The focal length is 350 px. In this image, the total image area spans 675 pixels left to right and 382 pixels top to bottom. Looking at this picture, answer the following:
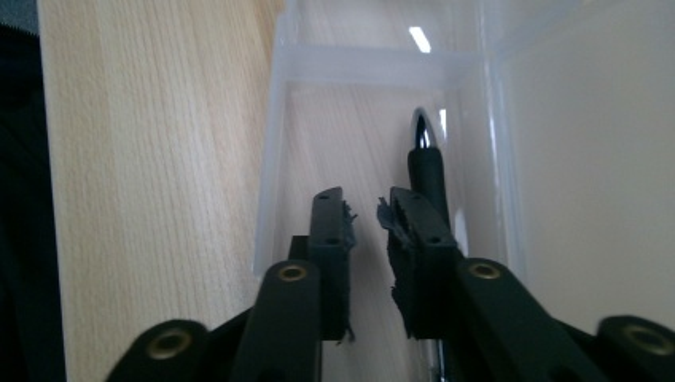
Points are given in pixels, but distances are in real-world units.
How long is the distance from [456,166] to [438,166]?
2.8 cm

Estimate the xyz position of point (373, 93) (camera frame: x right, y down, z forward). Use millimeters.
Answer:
(14, -37, 132)

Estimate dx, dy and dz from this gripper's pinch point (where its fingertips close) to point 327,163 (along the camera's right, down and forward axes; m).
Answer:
(-0.012, -0.016, 0.012)

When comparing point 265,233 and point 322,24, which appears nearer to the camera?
point 265,233

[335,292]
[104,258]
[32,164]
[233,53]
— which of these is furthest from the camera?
[32,164]

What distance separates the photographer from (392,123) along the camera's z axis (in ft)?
0.424

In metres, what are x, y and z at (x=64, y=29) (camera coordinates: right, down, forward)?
(-0.107, -0.063, 0.135)

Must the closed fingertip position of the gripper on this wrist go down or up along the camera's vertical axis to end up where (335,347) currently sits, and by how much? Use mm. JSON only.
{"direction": "down", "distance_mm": 43}

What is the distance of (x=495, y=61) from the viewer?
0.452 ft

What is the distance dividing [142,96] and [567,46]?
170 mm

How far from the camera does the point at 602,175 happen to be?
0.417ft

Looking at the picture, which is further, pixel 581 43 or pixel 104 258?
pixel 581 43

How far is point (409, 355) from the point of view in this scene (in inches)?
4.29

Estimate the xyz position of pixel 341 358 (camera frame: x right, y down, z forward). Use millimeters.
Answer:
(1, 53, 108)

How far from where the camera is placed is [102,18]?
137mm

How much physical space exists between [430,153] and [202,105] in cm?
8.4

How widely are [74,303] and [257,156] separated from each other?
7.5 centimetres

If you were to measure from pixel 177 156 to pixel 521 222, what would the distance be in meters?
0.124

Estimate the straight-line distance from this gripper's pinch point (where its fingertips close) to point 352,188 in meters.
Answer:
0.013

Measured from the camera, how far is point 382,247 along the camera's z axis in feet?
0.371

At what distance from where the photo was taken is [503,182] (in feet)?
0.410

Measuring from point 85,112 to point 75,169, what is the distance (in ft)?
0.073

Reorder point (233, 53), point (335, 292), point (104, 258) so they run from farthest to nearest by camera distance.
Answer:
1. point (233, 53)
2. point (104, 258)
3. point (335, 292)

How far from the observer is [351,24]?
0.140 metres

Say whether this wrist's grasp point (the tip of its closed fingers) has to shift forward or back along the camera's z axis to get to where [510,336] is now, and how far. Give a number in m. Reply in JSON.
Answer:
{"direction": "back", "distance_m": 0.061}

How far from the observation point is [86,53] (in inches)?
5.22

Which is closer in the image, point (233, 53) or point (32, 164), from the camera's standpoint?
point (233, 53)
